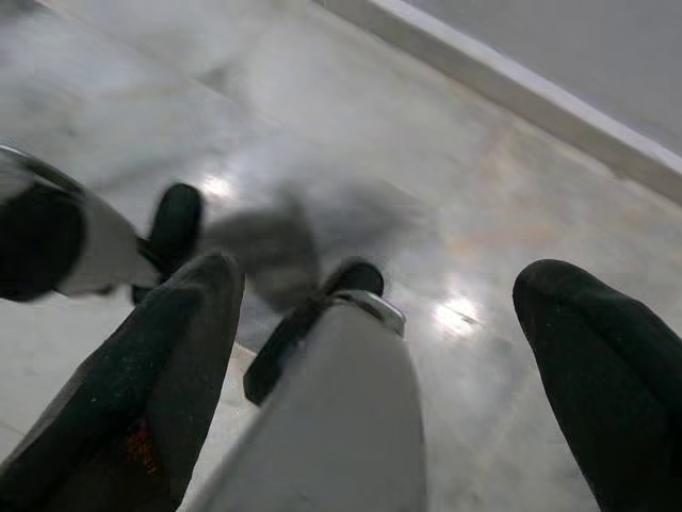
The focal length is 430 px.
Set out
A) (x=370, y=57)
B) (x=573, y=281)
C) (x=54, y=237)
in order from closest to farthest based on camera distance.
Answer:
(x=573, y=281) → (x=54, y=237) → (x=370, y=57)

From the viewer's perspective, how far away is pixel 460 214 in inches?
23.53

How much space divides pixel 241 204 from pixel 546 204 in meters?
0.420

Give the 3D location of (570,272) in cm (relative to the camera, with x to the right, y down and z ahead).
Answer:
(4.9, 0.5, 9.2)

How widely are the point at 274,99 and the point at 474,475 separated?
23.61 inches

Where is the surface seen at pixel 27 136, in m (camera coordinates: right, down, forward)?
(-0.426, -0.156, 0.593)

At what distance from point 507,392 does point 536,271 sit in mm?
579

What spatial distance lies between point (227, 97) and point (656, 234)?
24.31 inches

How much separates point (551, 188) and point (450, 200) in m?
0.139

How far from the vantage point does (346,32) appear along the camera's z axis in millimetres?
578

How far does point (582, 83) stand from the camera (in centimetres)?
48.1

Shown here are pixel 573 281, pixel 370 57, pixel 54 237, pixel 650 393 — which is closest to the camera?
pixel 650 393

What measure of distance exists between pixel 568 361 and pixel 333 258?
0.528 meters

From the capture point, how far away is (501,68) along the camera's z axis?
527mm

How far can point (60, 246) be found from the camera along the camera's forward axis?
304mm

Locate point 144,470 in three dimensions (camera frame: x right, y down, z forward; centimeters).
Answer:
(-2.7, 3.1, 6.1)

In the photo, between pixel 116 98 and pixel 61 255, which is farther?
pixel 116 98

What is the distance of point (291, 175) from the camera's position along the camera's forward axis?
1.958ft

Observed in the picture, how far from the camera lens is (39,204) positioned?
28.8cm

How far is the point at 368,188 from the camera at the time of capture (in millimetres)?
597

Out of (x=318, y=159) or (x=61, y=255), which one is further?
(x=318, y=159)

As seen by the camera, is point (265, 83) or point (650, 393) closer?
point (650, 393)

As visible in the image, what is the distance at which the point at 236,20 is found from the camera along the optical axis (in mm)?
581
